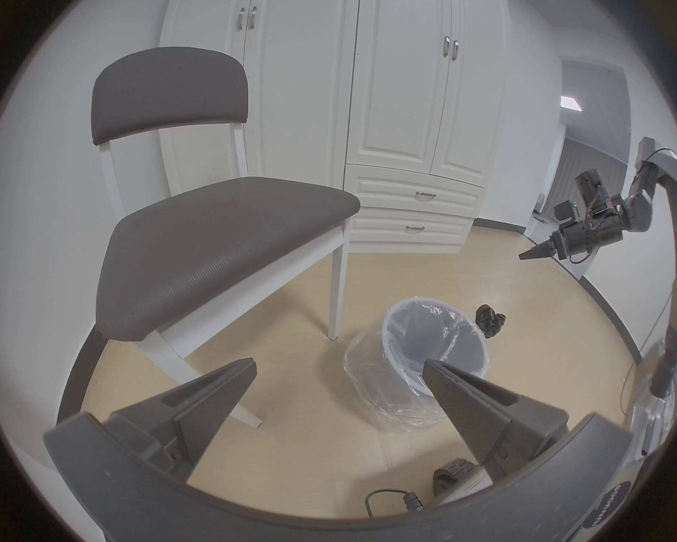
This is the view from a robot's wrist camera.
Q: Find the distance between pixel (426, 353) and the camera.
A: 384 mm
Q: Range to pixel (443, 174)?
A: 750 mm
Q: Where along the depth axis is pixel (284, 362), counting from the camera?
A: 489 mm
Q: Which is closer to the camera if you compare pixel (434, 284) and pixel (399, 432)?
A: Pixel (399, 432)
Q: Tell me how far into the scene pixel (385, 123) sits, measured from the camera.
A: 600 mm
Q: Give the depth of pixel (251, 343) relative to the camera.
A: 523 mm
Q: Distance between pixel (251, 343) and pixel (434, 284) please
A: 811 mm
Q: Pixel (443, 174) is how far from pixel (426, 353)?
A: 801 mm
